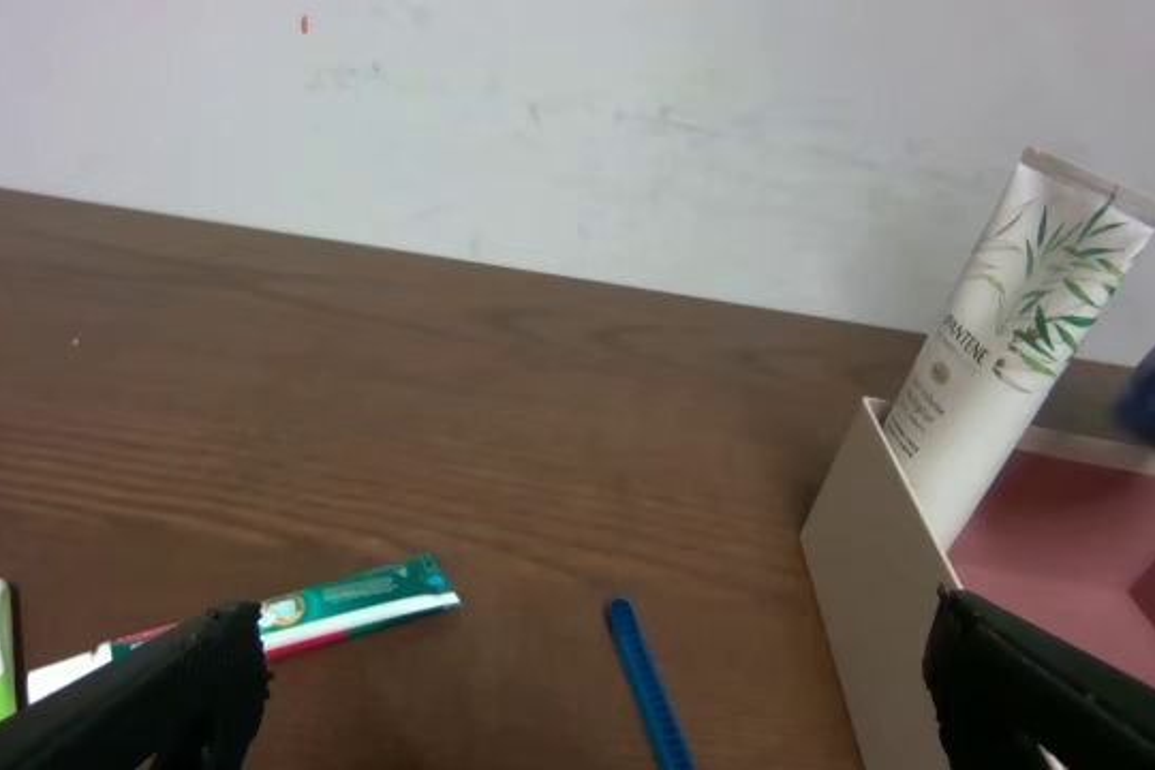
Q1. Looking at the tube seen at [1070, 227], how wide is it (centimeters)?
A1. 4.5 centimeters

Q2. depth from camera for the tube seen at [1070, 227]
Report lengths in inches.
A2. 9.2 inches

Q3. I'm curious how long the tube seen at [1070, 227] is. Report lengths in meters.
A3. 0.127 meters

